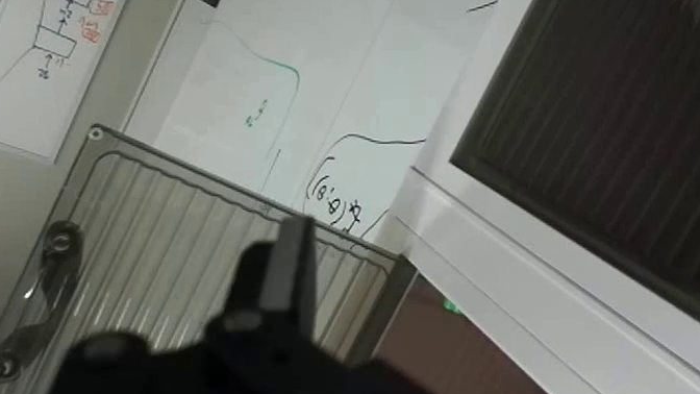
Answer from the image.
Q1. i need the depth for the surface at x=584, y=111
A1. Roughly 14.4 in

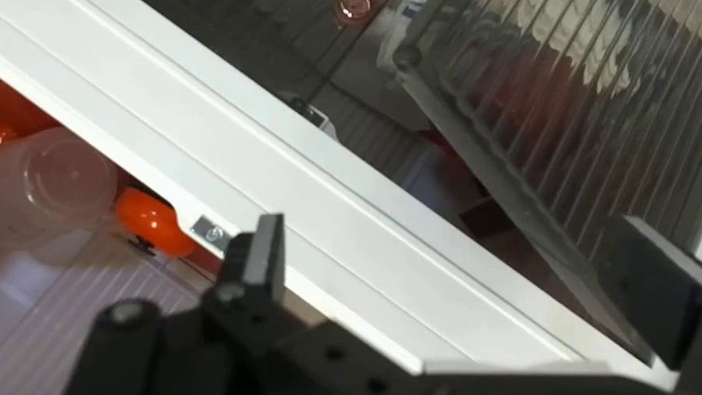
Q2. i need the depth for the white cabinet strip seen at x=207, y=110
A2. Roughly 9.9 in

